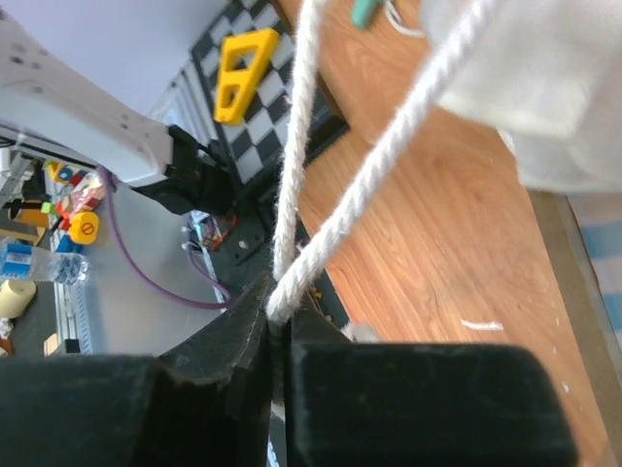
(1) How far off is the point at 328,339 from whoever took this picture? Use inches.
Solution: Approximately 3.4 in
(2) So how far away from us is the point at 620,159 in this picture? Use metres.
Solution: Approximately 0.177 m
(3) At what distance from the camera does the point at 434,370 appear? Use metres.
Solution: Approximately 0.034 m
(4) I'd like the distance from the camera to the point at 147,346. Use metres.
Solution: Approximately 0.647 m
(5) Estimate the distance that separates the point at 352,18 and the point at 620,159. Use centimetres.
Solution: Approximately 38.4 cm
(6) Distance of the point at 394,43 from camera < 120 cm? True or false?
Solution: True
